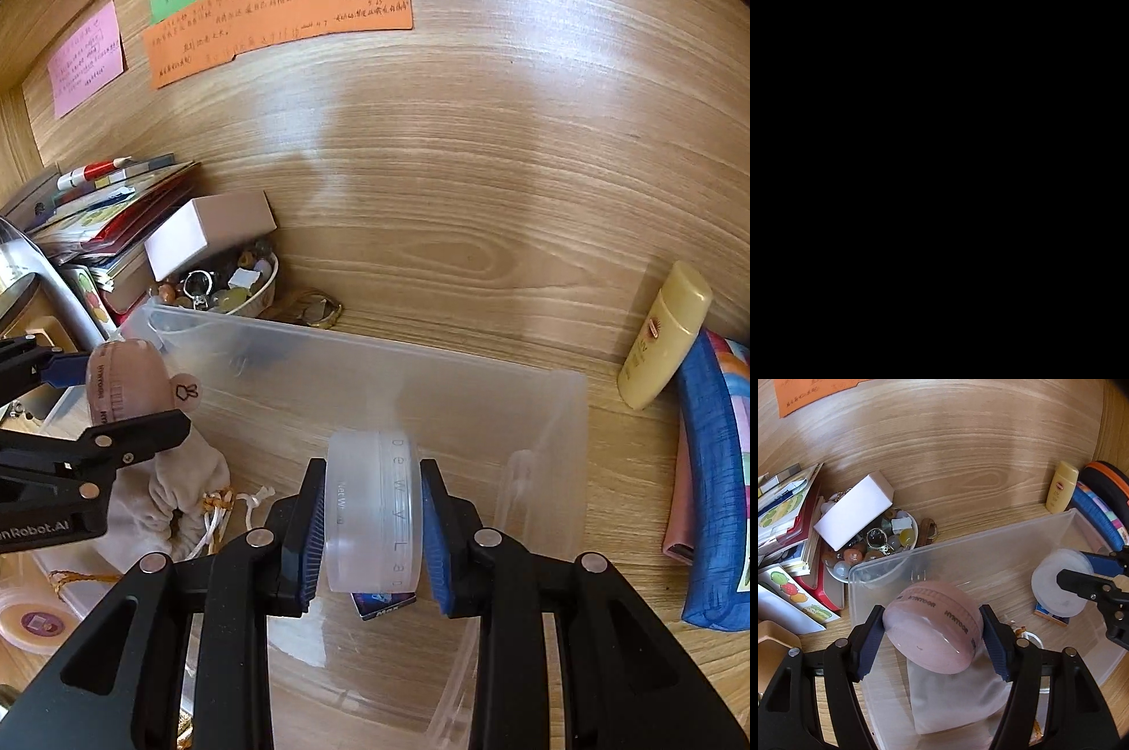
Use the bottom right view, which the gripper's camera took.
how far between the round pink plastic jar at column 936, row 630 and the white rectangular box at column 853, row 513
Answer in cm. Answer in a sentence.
Between the round pink plastic jar at column 936, row 630 and the white rectangular box at column 853, row 513, the distance is 11.5 cm.
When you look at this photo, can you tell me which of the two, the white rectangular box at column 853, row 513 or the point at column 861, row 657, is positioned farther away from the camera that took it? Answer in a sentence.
Comparing the point at column 861, row 657 and the white rectangular box at column 853, row 513, the more distant object is the white rectangular box at column 853, row 513.
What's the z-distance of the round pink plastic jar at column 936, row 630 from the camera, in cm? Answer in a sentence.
The depth of the round pink plastic jar at column 936, row 630 is 7.9 cm.
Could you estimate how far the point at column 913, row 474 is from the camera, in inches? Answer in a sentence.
The distance between the lens and the point at column 913, row 474 is 7.6 in.
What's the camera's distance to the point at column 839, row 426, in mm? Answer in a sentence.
The depth of the point at column 839, row 426 is 113 mm.
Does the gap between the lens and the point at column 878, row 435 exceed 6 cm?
Yes.
